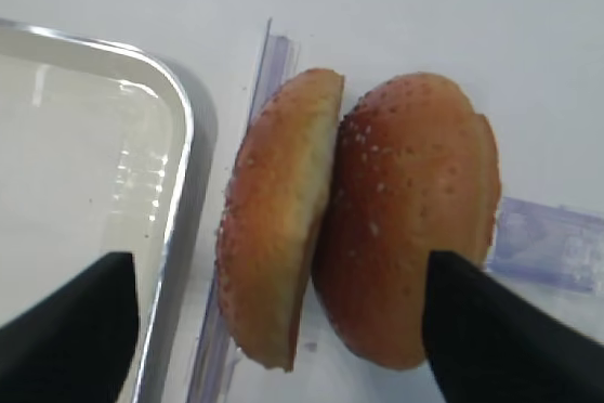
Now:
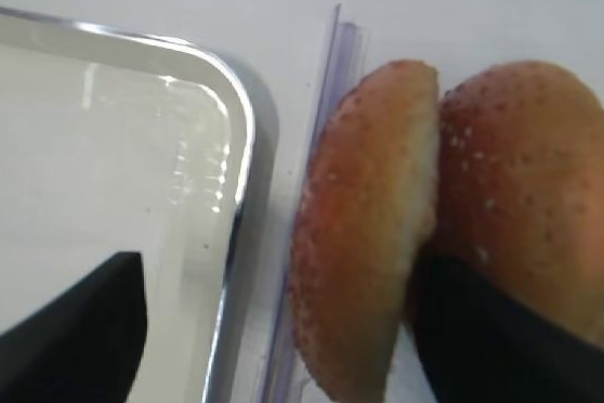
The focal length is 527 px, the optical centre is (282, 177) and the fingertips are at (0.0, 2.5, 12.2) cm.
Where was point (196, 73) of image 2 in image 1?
[141, 76]
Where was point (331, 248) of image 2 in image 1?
[247, 220]
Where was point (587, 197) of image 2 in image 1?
[454, 180]
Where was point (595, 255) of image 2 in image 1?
[460, 227]
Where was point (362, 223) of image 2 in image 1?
[270, 198]
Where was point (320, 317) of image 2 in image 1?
[237, 281]
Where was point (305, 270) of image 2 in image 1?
[226, 242]
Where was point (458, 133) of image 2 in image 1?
[361, 131]
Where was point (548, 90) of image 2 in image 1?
[431, 96]
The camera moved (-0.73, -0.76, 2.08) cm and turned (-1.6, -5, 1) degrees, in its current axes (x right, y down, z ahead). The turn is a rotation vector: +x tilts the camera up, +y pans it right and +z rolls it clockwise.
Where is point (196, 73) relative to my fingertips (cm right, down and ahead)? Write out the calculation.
Same point in image 1: (141, 76)
Lens distortion: small
Without the rotation = (141, 76) rotated by (1.6, 5, -1) degrees = (187, 65)
Parallax in x = 187 - 196 = -9 px, too small to triangulate
Estimated depth ≈ 19.3 cm
Right of the camera = (x - centre x) * depth / focal length = (196 - 282) * 19.3 / 527 = -3.1 cm
Down from the camera = (y - centre y) * depth / focal length = (73 - 177) * 19.3 / 527 = -3.8 cm
From the fingertips = (right, down, depth) - fingertips = (-3.1, -3.8, 19.3) - (0.0, 2.5, 12.2) = (-3.1, -6.3, 7.1) cm
Between the fingers? no
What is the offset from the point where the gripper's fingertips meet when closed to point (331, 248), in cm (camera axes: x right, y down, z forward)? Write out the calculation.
Same point in image 1: (247, 220)
Lens distortion: small
Without the rotation = (247, 220) rotated by (1.6, 5, -1) degrees = (294, 205)
Parallax in y = 205 - 248 = -43 px
Pixels from centre = 205 - 177 = 28 px
Depth = (focal length * move down - pixels from centre * move ahead) / parallax = (527 * (-0.76) - 28 * 2.08) / (-43) = (-400.52 - 58.24) / (-43) = -458.76 / (-43) = 10.7 cm
Right of the camera = (x - centre x) * depth / focal length = (331 - 282) * 10.7 / 527 = 1.0 cm
Down from the camera = (y - centre y) * depth / focal length = (248 - 177) * 10.7 / 527 = 1.4 cm
From the fingertips = (right, down, depth) - fingertips = (1.0, 1.4, 10.7) - (0.0, 2.5, 12.2) = (1.0, -1.1, -1.5) cm
Between the fingers? maybe
